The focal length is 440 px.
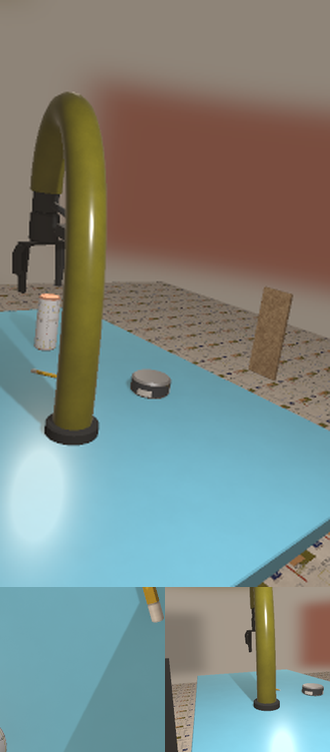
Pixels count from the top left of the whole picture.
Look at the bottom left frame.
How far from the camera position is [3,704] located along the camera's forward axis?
12.91 inches

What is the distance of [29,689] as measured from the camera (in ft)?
1.06

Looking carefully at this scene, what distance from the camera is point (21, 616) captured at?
309mm

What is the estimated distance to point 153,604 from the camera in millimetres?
289

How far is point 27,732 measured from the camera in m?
0.33

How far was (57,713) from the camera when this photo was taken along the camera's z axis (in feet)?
1.07
